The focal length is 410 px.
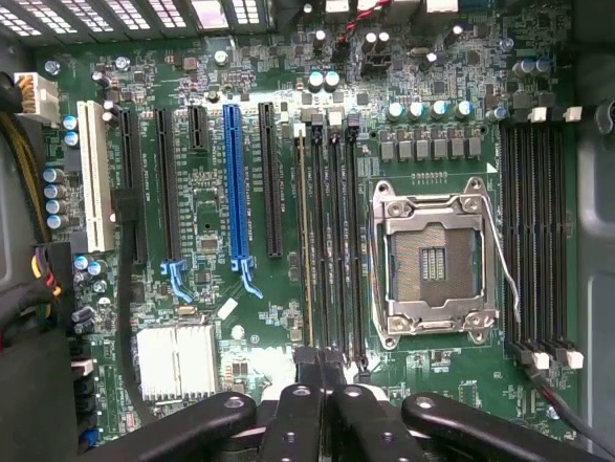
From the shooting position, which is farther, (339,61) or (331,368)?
(339,61)

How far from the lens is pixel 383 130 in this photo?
0.249 meters

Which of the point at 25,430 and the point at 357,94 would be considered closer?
the point at 25,430

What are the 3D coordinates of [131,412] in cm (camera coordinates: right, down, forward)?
(-11.1, 11.4, 25.3)

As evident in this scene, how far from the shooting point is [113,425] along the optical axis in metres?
0.253

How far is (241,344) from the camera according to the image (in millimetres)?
253

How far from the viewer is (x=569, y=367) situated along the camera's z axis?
0.263 metres

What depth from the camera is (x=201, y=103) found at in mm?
246

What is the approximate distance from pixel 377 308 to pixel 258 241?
8.4cm

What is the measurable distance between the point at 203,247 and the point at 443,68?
0.181 metres

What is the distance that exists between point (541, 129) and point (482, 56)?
0.056 m

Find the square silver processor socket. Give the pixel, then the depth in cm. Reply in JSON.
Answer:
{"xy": [430, 257], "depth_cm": 25.3}

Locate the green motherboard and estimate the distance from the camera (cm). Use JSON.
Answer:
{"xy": [204, 221], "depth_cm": 24.9}

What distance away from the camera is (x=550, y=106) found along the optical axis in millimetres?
248

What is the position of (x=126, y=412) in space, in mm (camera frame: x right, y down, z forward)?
(-114, 114, 253)

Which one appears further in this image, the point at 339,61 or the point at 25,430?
the point at 339,61

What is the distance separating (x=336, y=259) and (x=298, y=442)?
17.0 cm

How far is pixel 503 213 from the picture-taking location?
25.5 centimetres

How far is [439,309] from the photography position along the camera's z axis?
0.252 meters
